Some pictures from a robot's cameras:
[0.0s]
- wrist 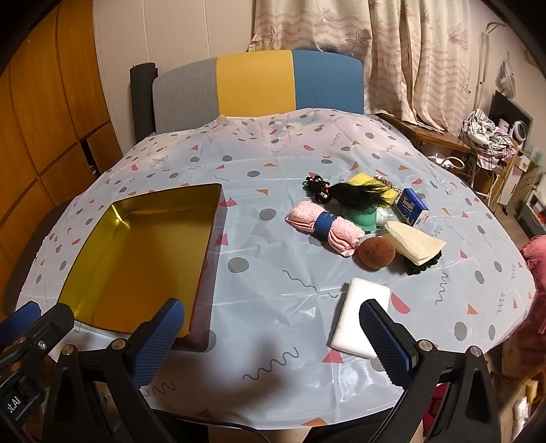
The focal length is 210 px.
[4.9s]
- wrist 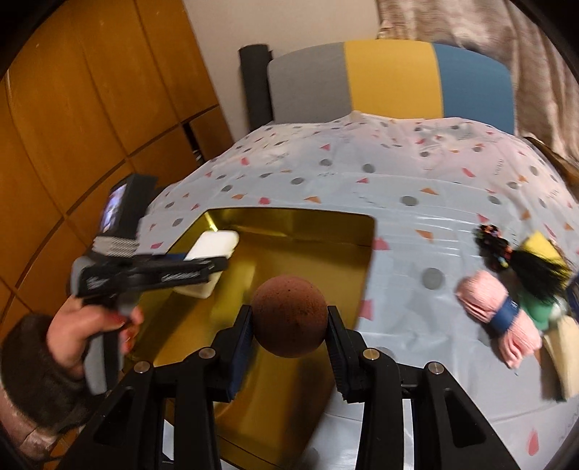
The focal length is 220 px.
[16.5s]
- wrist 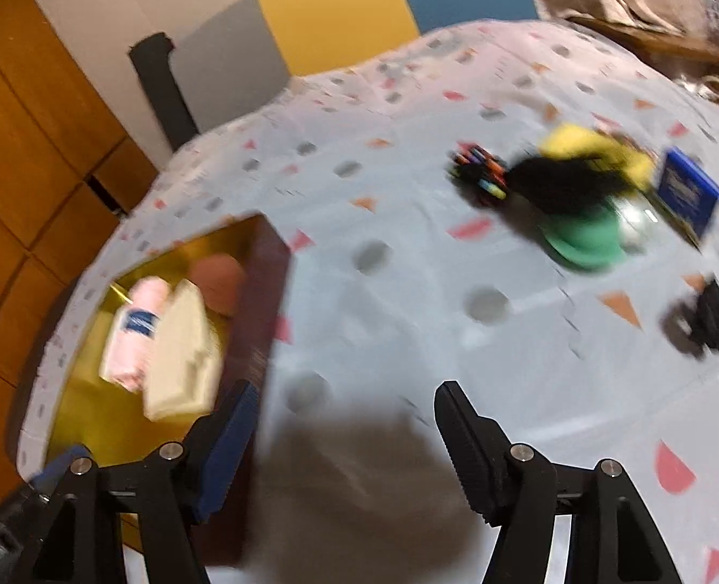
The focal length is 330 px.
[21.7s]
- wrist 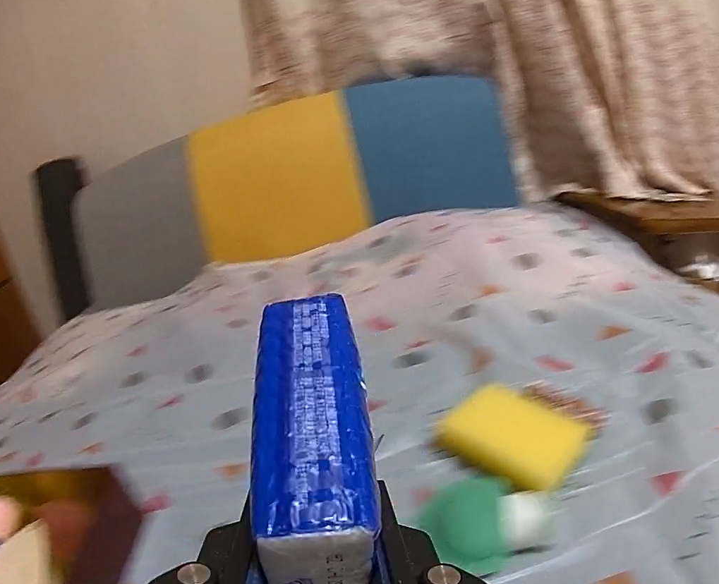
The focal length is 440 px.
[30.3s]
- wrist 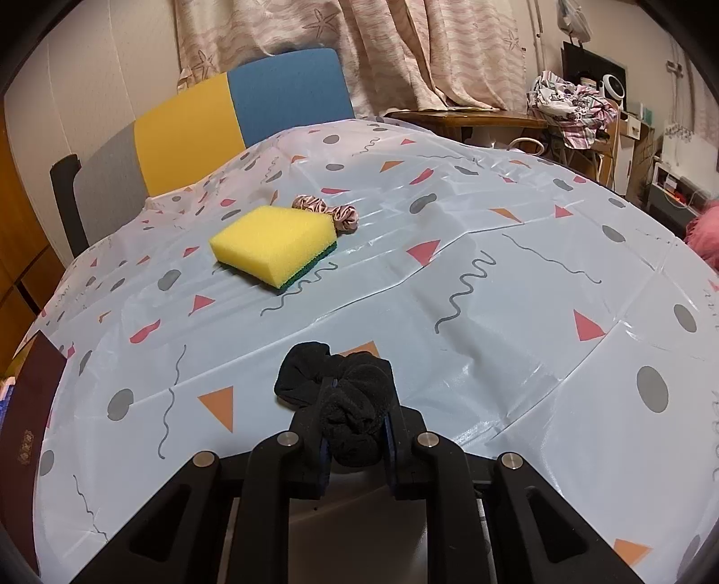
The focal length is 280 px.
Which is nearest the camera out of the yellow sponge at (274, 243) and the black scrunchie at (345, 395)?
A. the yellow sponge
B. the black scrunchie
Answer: B
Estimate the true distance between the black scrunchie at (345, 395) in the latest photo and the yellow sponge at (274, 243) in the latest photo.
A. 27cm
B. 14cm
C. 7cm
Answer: B
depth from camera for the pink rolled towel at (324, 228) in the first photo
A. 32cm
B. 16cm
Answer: A
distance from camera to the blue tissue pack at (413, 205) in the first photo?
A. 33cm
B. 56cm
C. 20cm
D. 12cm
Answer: A
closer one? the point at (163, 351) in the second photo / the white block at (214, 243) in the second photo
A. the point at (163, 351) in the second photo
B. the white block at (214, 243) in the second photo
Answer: A
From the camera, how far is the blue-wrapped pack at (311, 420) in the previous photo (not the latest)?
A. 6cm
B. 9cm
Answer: B
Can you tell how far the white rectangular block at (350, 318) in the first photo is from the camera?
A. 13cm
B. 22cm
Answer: B
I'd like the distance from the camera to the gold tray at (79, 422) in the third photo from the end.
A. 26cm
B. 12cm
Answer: A
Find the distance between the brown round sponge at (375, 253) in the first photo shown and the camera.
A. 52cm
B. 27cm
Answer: B
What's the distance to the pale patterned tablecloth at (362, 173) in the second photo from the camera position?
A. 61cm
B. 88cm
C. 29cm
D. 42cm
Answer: D
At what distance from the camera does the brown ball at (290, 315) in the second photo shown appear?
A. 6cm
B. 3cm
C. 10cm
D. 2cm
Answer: C
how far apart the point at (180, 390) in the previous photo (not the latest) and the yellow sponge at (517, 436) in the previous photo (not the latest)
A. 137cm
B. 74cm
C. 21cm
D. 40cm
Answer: D
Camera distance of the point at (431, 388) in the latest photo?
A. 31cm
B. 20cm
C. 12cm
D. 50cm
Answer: C
